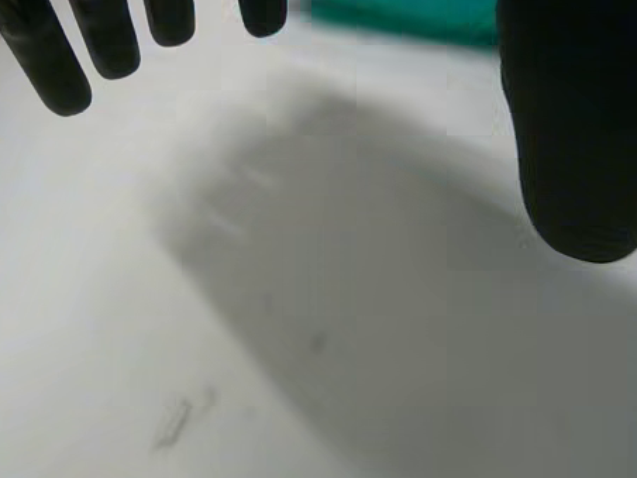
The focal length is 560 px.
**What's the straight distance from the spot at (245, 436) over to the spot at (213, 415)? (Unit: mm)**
My estimate is 14 mm.

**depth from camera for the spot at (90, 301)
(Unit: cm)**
About 22.6 cm from the camera.

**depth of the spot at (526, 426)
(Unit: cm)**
12.7 cm.

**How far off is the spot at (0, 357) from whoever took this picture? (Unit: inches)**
It's roughly 9.5 in from the lens.

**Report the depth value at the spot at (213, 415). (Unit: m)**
Approximately 0.166 m.

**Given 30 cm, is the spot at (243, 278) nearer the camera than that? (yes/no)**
yes

